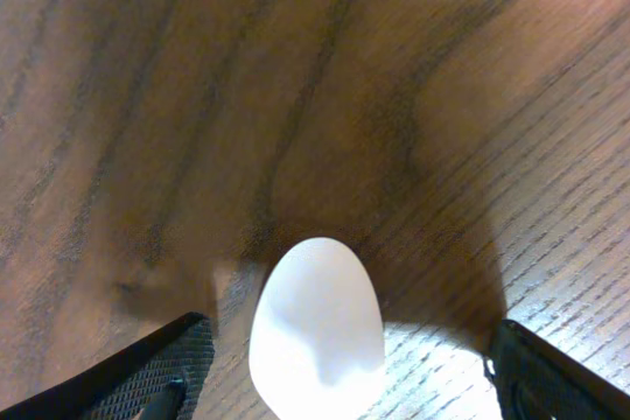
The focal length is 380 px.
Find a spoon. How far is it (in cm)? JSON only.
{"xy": [317, 330], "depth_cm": 9.7}
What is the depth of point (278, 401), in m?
0.103
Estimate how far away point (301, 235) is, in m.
0.093
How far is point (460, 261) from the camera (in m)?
0.093
